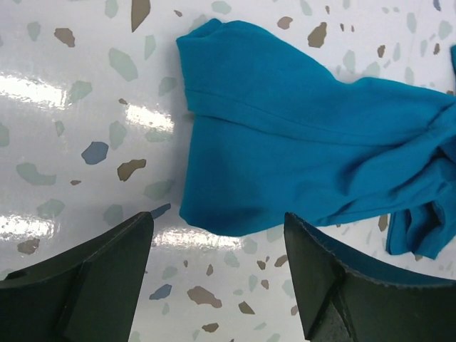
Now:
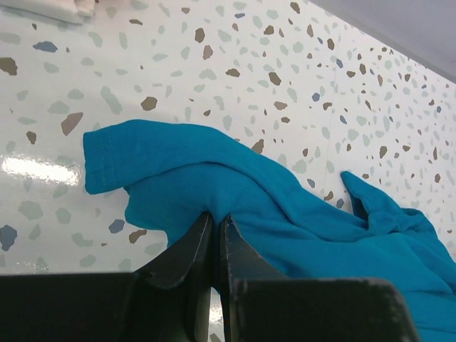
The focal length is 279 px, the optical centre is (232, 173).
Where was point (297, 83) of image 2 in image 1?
out of view
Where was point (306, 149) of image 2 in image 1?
[382, 47]
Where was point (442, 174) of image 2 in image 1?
out of view
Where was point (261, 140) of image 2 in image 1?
[324, 24]
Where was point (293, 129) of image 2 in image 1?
[369, 10]
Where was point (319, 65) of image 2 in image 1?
out of view
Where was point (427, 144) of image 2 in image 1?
out of view
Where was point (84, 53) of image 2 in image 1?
out of view
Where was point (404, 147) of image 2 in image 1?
out of view
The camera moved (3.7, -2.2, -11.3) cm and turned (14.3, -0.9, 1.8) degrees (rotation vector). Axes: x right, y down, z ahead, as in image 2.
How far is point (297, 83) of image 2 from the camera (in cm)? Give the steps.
Match in image 1: out of view, so can't triangulate
Depth by eye ≈ 39.2 cm
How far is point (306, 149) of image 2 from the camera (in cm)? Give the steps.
Match in image 1: (382, 47)
Lens distortion: small
Without the rotation = (382, 47) rotated by (-14.3, 0.9, -1.8) degrees = (373, 119)
Shift in x = 373 - 306 = 67 px
Pixels from centre = 373 - 232 = 141 px
Depth = (focal length · move right - pixels from centre · move ahead) / shift = (279 · 3.7 - 141 · (-11.3)) / 67 = (1032.3 - (-1593.3)) / 67 = 2625.6 / 67 = 39.2 cm
